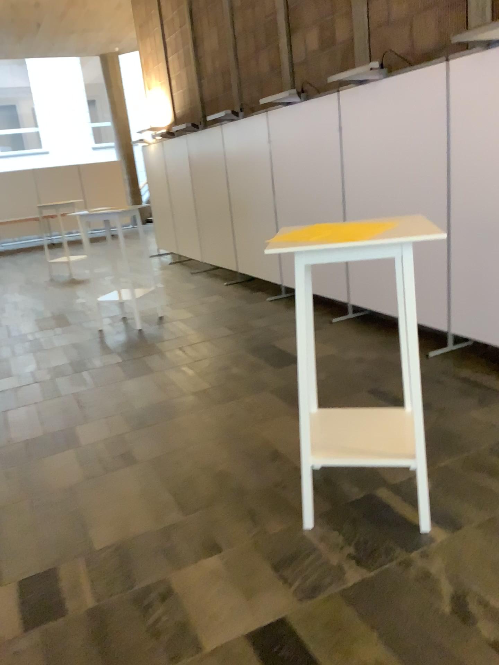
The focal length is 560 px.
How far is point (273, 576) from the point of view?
206cm

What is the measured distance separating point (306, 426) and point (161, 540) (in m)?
0.78

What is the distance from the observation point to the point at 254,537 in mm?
2277

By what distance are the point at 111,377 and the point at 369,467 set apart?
2379mm

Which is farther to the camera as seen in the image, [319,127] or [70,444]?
[319,127]

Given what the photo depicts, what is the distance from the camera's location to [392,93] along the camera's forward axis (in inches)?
157

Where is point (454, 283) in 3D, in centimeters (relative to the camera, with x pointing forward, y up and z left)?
(388, 33, -143)

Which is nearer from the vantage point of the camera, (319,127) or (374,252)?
(374,252)

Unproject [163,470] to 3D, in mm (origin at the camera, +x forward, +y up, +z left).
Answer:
(2863, -720, 447)

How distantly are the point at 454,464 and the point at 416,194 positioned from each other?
211cm

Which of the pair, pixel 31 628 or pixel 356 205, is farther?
pixel 356 205

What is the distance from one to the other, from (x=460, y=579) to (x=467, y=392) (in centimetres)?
163

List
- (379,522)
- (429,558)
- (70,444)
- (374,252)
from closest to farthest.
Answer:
(374,252)
(429,558)
(379,522)
(70,444)

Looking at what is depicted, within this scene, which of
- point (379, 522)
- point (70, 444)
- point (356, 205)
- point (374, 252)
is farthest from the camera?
point (356, 205)

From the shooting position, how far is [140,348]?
16.0 ft

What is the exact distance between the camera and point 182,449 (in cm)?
306

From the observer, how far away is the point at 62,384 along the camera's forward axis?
4.24m

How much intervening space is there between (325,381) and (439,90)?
2028mm

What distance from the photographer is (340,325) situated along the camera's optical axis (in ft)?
16.2

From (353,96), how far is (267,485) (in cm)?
321

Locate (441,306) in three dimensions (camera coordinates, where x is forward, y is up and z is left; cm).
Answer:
(408, 18, -140)

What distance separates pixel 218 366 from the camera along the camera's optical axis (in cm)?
427

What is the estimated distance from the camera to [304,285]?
2436 mm
